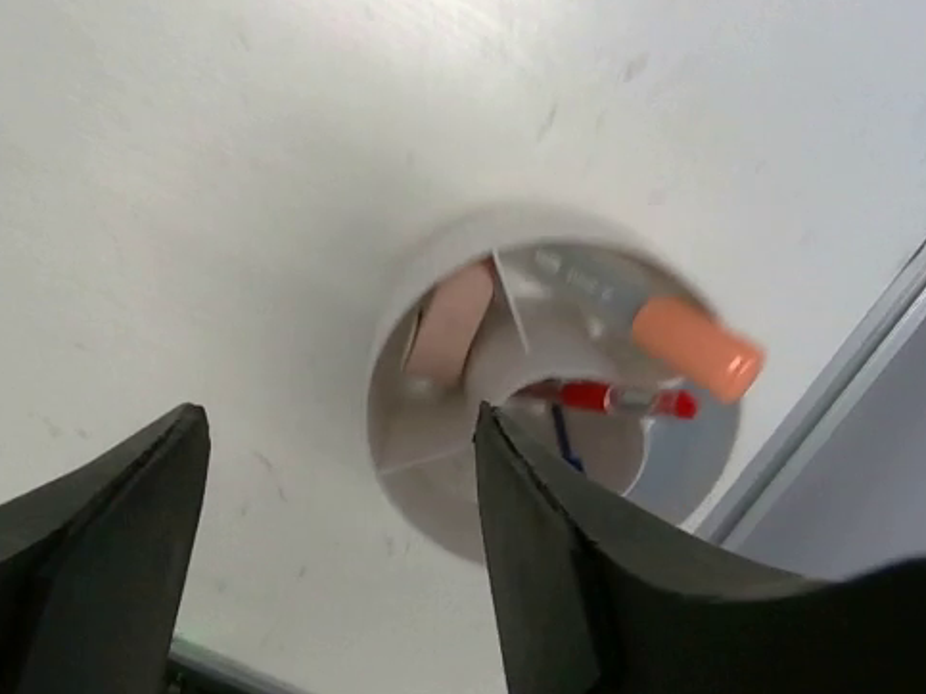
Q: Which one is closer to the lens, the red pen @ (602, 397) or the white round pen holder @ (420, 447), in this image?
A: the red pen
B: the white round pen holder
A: A
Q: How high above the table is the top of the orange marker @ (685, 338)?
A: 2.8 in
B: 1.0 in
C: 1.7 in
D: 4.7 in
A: D
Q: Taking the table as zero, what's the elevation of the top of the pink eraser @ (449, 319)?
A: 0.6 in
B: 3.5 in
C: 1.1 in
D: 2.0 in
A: B
